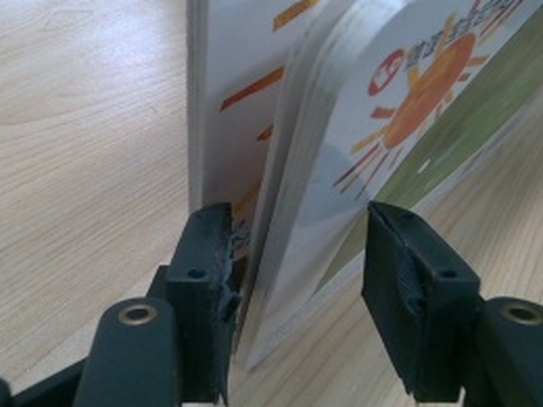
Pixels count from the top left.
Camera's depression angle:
52 deg
